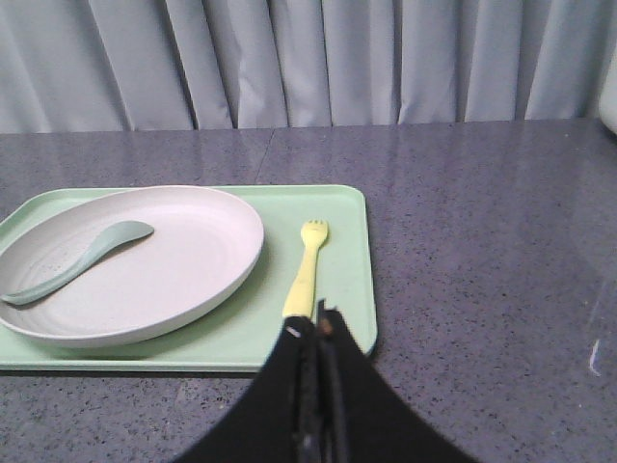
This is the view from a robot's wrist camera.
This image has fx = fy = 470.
**Question:** If you measured from the camera, would the surface at <68, 441> or the surface at <501, 57> be closer?
**Answer:** surface at <68, 441>

**Question:** Can you tell how much farther the camera is from the surface at <244, 118> than from the surface at <284, 207>? [cm] Number only.
**Answer:** 23.7

**Question:** Identify whichever of the surface at <38, 120> and the surface at <40, 410> lies farther from the camera.
**Answer:** surface at <38, 120>

**Question:** So how far away from us is the surface at <586, 122> in this picture? [cm] Number only.
**Answer:** 69.8

